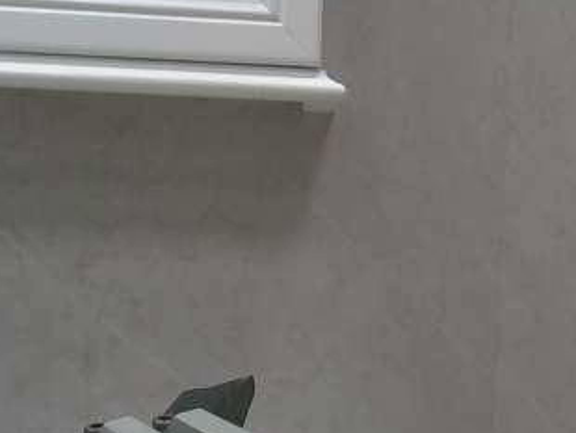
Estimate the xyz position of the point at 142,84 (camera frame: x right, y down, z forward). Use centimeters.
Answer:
(-10.3, -9.6, 54.5)

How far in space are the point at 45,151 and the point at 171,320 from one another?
18.2cm

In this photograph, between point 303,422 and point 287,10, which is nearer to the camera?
point 287,10

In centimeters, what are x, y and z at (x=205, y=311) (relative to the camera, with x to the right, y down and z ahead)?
(-7.2, 8.5, 66.6)

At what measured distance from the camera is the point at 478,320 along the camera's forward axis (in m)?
0.663

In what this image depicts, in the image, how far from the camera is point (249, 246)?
66.2cm

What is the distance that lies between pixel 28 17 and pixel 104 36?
0.173 feet

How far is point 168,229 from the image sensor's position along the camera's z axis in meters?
0.661

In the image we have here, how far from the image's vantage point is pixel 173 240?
2.172 ft

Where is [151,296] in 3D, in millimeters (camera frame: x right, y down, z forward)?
(-119, 71, 666)

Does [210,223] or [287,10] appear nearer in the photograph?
[287,10]

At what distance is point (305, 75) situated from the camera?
548 millimetres

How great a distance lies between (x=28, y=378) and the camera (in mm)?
673

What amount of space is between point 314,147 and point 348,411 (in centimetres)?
24.7

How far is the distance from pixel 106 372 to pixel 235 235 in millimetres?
168

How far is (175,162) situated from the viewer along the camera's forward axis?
657 millimetres

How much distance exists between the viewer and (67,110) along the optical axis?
2.146ft

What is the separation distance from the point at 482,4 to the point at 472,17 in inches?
0.58

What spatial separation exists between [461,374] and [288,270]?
191 millimetres

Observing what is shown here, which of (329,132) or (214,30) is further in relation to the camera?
(329,132)

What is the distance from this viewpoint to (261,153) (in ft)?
2.149
